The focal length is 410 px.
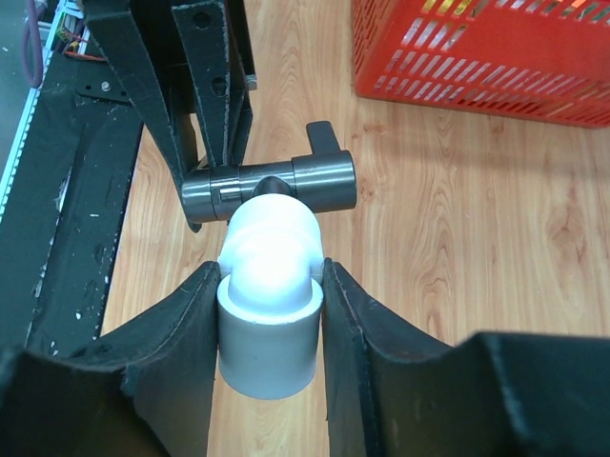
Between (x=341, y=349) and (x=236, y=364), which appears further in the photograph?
(x=236, y=364)

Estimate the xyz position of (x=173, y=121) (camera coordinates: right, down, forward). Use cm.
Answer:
(-6.9, -5.6, 20.8)

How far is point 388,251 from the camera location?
1.616 feet

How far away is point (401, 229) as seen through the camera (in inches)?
19.89

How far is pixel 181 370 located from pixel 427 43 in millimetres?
435

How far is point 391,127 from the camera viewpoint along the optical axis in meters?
0.543

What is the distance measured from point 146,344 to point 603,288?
62.8 centimetres

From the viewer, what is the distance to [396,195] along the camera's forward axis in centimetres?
51.6

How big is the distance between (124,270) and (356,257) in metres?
0.258

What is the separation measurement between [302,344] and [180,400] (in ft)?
0.165

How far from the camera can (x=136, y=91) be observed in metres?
0.190

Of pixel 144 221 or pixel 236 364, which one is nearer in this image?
pixel 236 364

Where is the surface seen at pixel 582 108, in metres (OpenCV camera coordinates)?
(0.359, -0.156, 0.558)

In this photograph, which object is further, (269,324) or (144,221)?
(144,221)

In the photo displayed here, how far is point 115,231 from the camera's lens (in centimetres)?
42.1

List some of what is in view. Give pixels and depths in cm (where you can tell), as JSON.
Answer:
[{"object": "elbow", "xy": [271, 325], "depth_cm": 11.6}, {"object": "faucet", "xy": [271, 189]}]

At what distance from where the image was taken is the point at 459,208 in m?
0.534

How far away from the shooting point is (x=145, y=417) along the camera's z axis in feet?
0.192
